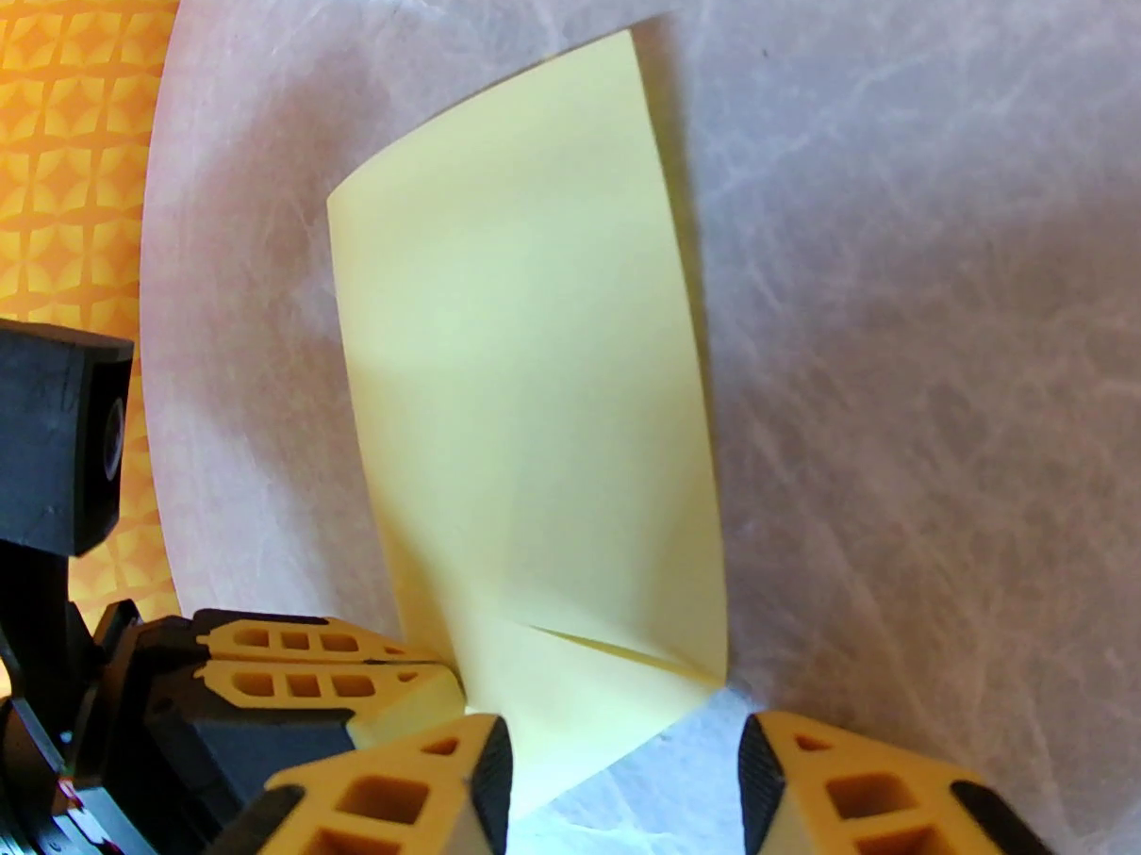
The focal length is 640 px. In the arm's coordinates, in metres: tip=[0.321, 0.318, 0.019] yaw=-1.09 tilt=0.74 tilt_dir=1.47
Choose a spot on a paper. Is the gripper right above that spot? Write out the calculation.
Paper: at (538, 360)
Where the gripper would land: (680, 684)
Gap right in the image ≈ -0.028 m
Gap up in the image ≈ 0.055 m
Image right, in the arm's axes = (cos(yaw), sin(yaw)) = (cos(-1.09), sin(-1.09)) = (0.462, -0.887)
Image up, in the arm's axes = (-sin(yaw), cos(yaw)) = (0.887, 0.462)
Move = gap right × image right + gap up × image up = -0.028 × (0.462, -0.887) + 0.055 × (0.887, 0.462) = (0.036, 0.050) m
New position = tip + move = (0.321, 0.318) + (0.036, 0.050) = (0.357, 0.368) m
Length of the move = √(0.036² + 0.050²) = 0.062 m
Lined up (within 0.02 m)? 0.062 ≥ 0.02, so no
